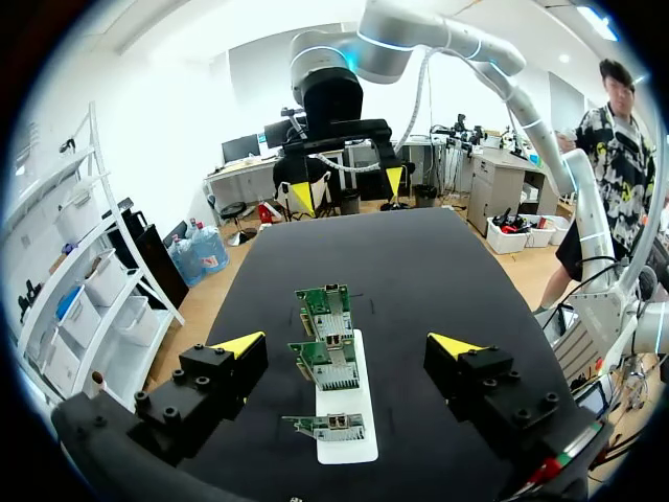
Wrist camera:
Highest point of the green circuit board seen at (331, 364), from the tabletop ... 14.9 cm.
